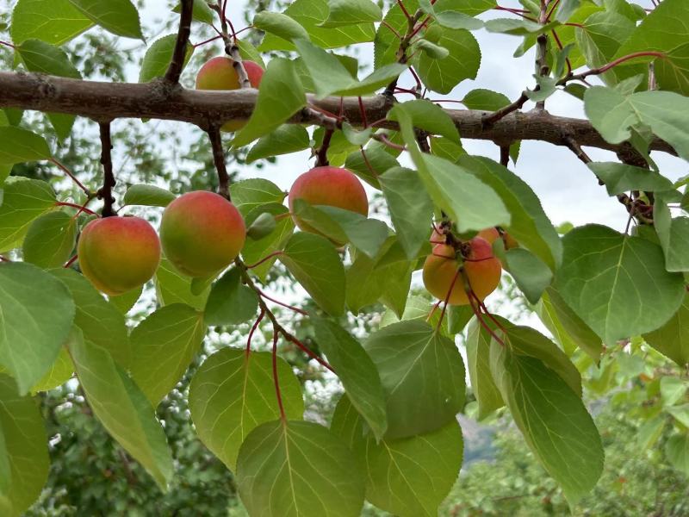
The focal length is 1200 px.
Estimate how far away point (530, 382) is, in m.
0.613
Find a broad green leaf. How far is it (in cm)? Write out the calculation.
Position in the image: (550, 420)
Endpoints: (493, 339), (593, 486)
Span in the image = √((593 − 493)² + (486 − 339)²) = 178 px
Real span ≈ 8.9 cm
Distance = focal length × real span ÷ span in the image = 1200 × 8.9 ÷ 178 = 60.0 cm
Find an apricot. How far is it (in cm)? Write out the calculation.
Position in the image: (201, 233)
Endpoints: (173, 264), (229, 202)
Span in the image = √((229 − 173)² + (264 − 202)²) = 84 px
Real span ≈ 4.1 cm
Distance = focal length × real span ÷ span in the image = 1200 × 4.1 ÷ 84 = 58.6 cm
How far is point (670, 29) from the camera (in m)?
0.618
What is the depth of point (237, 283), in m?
0.588
